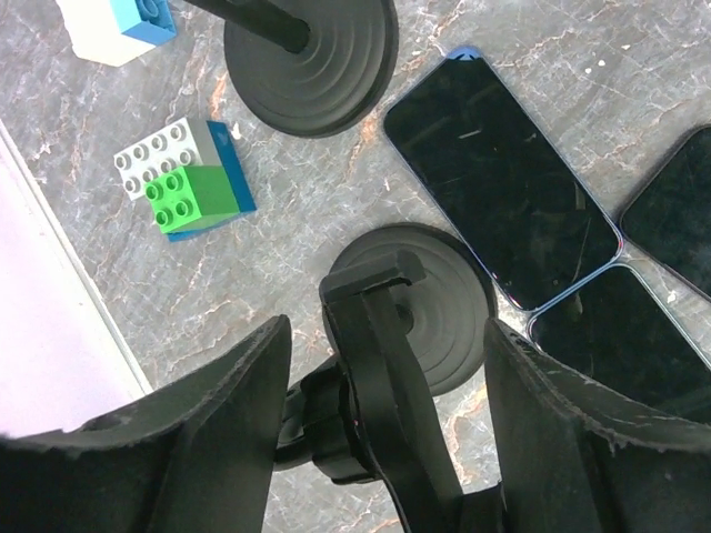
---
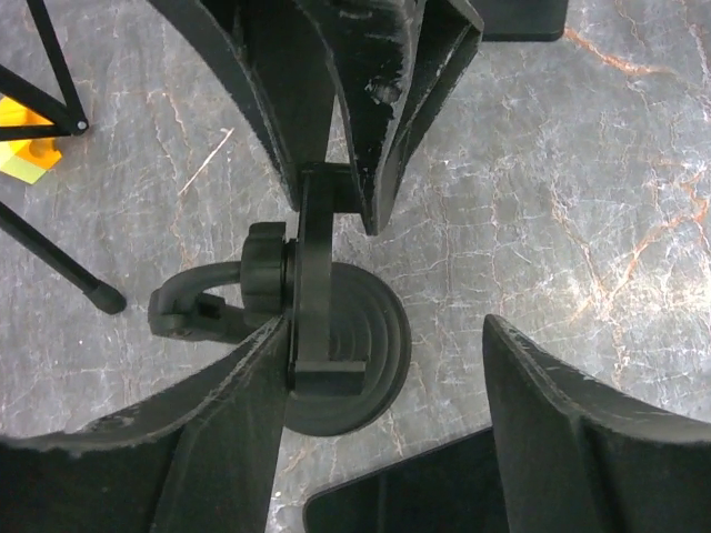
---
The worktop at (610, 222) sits 0.28 m from the camera.
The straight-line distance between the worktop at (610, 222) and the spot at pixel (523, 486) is 0.23 m.
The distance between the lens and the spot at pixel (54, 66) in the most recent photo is 0.40 m.
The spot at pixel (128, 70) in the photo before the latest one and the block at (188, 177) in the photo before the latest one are 0.13 m apart.
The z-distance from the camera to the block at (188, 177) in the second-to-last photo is 0.29 m.
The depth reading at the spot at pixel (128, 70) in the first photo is 0.36 m.
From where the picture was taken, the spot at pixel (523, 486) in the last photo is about 0.10 m away.
